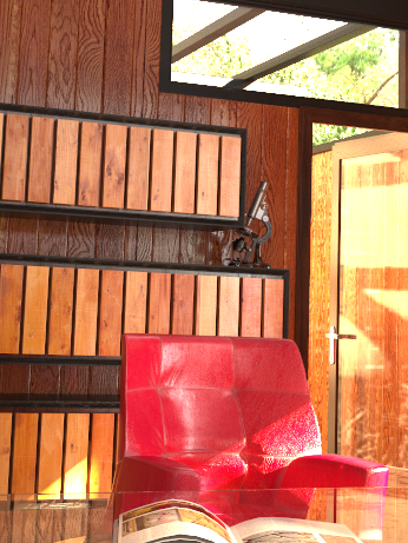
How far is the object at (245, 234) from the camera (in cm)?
417.2
